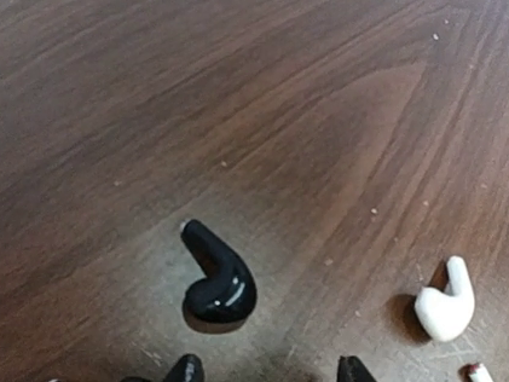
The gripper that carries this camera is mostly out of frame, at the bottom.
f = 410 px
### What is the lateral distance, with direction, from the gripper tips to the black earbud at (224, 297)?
1.2cm to the left

